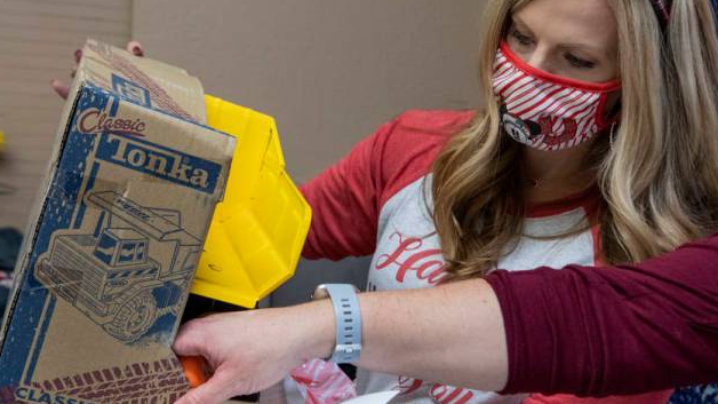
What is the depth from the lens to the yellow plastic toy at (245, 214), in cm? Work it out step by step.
Edges: (260, 111), (246, 308)
True size across the line of sight ~ 19.3 cm
Size in pixels = sqrt((260 - 246)**2 + (308 - 111)**2) = 197 px
Focal length ~ 890 px
Depth = focal length * true size / size in pixels = 890 * 19.3 / 197 = 87.2 cm
